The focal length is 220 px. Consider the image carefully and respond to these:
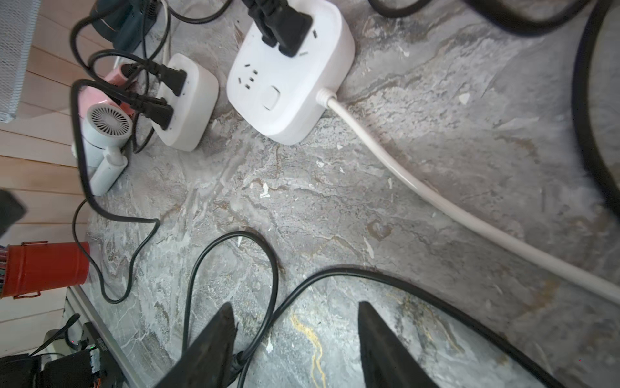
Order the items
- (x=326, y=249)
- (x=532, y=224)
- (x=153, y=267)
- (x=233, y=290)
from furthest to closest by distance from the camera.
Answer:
1. (x=153, y=267)
2. (x=233, y=290)
3. (x=326, y=249)
4. (x=532, y=224)

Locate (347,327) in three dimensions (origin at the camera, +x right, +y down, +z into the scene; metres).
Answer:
(0.034, 0.087, 0.149)

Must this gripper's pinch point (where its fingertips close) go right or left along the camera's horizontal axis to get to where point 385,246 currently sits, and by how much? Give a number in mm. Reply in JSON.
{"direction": "right", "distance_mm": 56}

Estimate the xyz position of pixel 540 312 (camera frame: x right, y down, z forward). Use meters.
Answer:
(0.112, 0.052, 0.100)

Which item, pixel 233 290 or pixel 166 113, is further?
pixel 166 113

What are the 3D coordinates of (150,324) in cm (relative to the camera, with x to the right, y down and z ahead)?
(-20.4, 17.3, 30.2)

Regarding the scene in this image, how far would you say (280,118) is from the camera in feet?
0.539

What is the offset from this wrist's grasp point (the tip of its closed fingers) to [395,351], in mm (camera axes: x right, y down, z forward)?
(29, -5, -29)

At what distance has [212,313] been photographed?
0.231 m

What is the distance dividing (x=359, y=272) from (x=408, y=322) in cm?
3.7

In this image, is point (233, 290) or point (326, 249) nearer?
point (326, 249)

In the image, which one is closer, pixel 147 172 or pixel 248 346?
pixel 248 346

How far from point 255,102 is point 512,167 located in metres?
0.172

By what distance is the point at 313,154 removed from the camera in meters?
0.180

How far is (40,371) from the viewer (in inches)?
12.65

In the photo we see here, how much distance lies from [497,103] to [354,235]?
106 millimetres

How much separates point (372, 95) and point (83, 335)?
64.1 cm

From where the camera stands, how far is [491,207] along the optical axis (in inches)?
4.44

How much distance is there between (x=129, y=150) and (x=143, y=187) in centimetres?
11.0

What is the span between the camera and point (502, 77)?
11.6cm

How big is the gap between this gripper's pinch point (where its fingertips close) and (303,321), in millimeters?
85

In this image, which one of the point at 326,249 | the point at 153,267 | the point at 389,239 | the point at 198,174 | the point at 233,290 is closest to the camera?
the point at 389,239

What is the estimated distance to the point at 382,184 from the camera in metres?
0.145

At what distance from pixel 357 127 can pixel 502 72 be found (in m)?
0.079

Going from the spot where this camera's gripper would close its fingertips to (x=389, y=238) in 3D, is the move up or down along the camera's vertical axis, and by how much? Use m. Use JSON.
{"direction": "up", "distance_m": 0.022}

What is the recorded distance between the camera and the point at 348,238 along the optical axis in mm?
155

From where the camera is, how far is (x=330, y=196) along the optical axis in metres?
0.167
